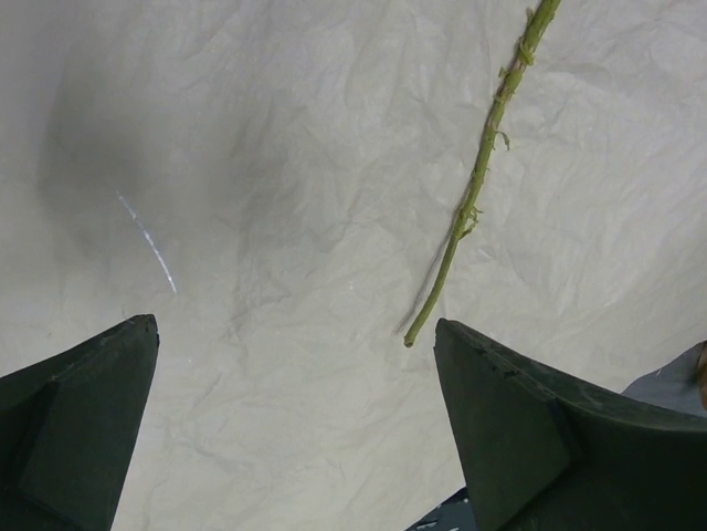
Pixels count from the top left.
Query: What's the remaining forward stroke to the paper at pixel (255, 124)?
[a] 4 centimetres
[b] 3 centimetres
[c] 13 centimetres
[d] 8 centimetres
Result: [d] 8 centimetres
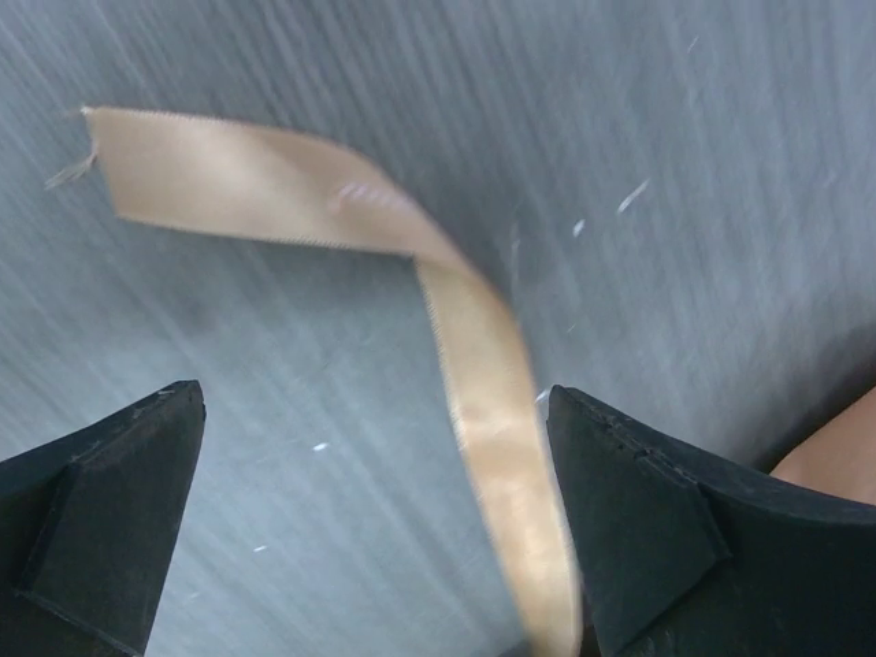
Query: What's the remaining forward stroke to the tan ribbon at pixel (207, 177)?
[a] 4 centimetres
[b] 8 centimetres
[c] 2 centimetres
Result: [a] 4 centimetres
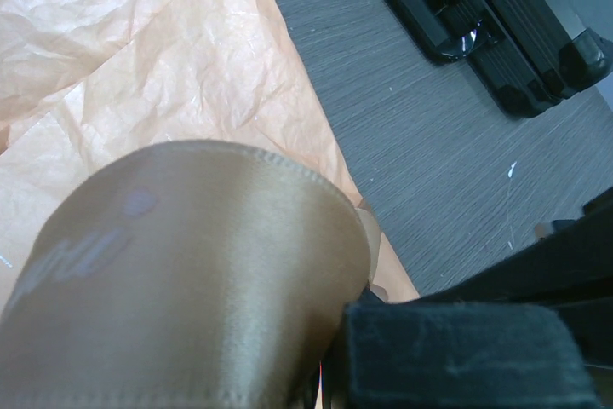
Query: What's the remaining forward stroke to the paper at pixel (99, 78)?
[a] 32 centimetres
[b] 15 centimetres
[c] 3 centimetres
[d] 7 centimetres
Result: [d] 7 centimetres
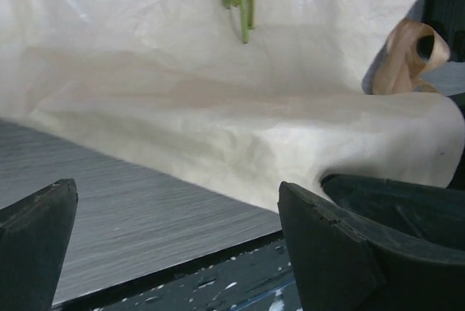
Query: What's the remaining forward stroke to the paper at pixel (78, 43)?
[a] 10 centimetres
[b] 6 centimetres
Result: [a] 10 centimetres
